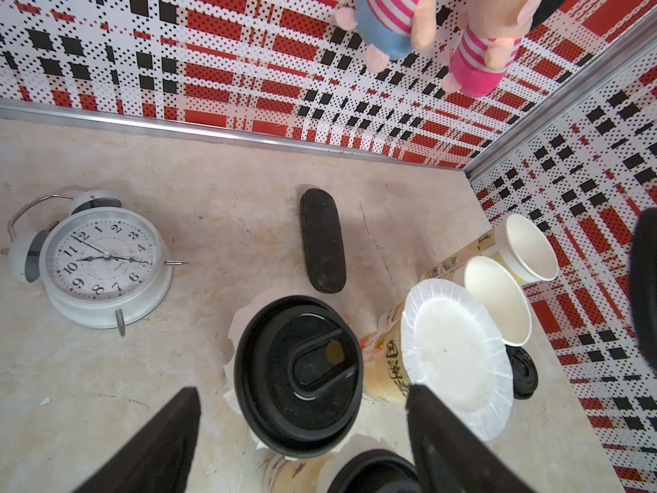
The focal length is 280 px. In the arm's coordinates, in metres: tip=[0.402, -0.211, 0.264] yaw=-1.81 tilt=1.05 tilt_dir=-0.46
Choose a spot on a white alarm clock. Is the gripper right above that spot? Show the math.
White alarm clock: pixel (105, 264)
Going straight down, the gripper lands at: (253, 408)
Offset right in the picture ≈ -0.131 m
Offset up in the picture ≈ 0.120 m
Picture right, in the arm's axes = (cos(yaw), sin(yaw)) = (cos(-1.81), sin(-1.81)) = (-0.237, -0.972)
Picture up, in the arm's axes = (-sin(yaw), cos(yaw)) = (0.972, -0.237)
Move = offset right × picture right + offset up × picture up = -0.131 × (-0.237, -0.972) + 0.120 × (0.972, -0.237) = (0.148, 0.099) m
Target = tip + move = (0.402, -0.211) + (0.148, 0.099) = (0.550, -0.112) m
Length of the move = √(0.148² + 0.099²) = 0.178 m
Lined up (within 0.02 m)? 0.178 ≥ 0.02, so no
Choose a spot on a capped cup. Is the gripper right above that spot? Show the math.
Capped cup: pixel (299, 375)
Going straight down, the gripper lands at: (253, 408)
Offset right in the picture ≈ 0.025 m
Offset up in the picture ≈ 0.017 m
Picture right, in the arm's axes = (cos(yaw), sin(yaw)) = (cos(-1.81), sin(-1.81)) = (-0.237, -0.972)
Picture up, in the arm's axes = (-sin(yaw), cos(yaw)) = (0.972, -0.237)
Move = offset right × picture right + offset up × picture up = 0.025 × (-0.237, -0.972) + 0.017 × (0.972, -0.237) = (0.011, -0.028) m
Target = tip + move = (0.402, -0.211) + (0.011, -0.028) = (0.413, -0.239) m
Length of the move = √(0.011² + (-0.028)²) = 0.030 m
Lined up (within 0.02 m)? 0.030 ≥ 0.02, so no
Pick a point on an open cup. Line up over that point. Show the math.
Open cup: pixel (497, 299)
Going straight down, the gripper lands at: (253, 408)
Offset right in the picture ≈ 0.286 m
Offset up in the picture ≈ 0.110 m
Picture right, in the arm's axes = (cos(yaw), sin(yaw)) = (cos(-1.81), sin(-1.81)) = (-0.237, -0.972)
Picture up, in the arm's axes = (-sin(yaw), cos(yaw)) = (0.972, -0.237)
Move = offset right × picture right + offset up × picture up = 0.286 × (-0.237, -0.972) + 0.110 × (0.972, -0.237) = (0.039, -0.304) m
Target = tip + move = (0.402, -0.211) + (0.039, -0.304) = (0.441, -0.515) m
Length of the move = √(0.039² + (-0.304)²) = 0.306 m
Already lined up (within 0.02 m)? 0.306 ≥ 0.02, so no
